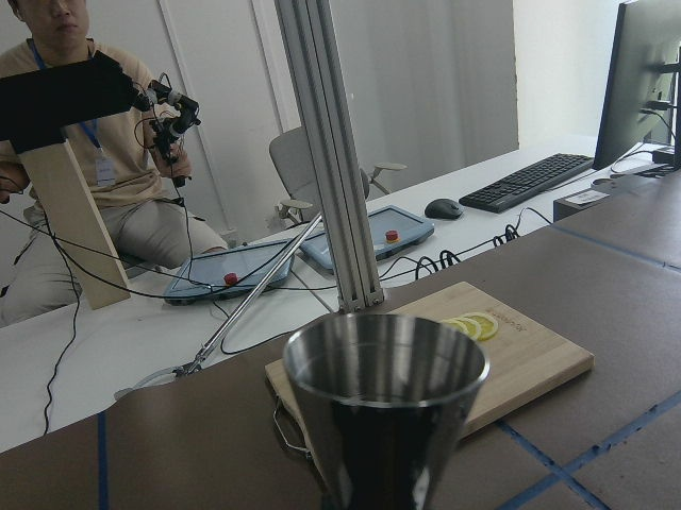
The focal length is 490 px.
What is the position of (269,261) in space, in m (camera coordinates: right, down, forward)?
(-0.170, 0.010, 1.182)

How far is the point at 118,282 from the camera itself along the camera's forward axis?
3.971ft

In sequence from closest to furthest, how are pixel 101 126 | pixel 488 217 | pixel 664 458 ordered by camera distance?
pixel 664 458, pixel 488 217, pixel 101 126

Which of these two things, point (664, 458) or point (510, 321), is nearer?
point (664, 458)

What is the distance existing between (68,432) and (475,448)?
509 mm

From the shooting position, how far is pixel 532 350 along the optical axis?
1.933 feet

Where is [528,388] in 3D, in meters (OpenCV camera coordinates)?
(0.202, 0.141, 0.534)

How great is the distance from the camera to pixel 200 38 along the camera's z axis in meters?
2.332

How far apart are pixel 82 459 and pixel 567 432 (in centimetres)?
54.7

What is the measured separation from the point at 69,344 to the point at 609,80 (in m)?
1.231

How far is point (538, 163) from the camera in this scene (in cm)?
150.9

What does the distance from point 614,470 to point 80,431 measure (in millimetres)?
615

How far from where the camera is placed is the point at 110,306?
1211 mm

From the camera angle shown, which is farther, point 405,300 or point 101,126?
point 101,126

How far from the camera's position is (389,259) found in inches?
44.52

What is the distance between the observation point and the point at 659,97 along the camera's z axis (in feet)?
3.778

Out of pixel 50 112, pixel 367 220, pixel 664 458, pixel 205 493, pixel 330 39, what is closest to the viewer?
pixel 664 458

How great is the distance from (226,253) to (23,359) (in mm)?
503

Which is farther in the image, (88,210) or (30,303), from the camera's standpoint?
(30,303)

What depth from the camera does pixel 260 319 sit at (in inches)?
40.06

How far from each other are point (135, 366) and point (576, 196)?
0.997 m

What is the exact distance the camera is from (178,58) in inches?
91.09

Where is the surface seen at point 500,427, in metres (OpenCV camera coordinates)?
(0.166, 0.177, 0.514)
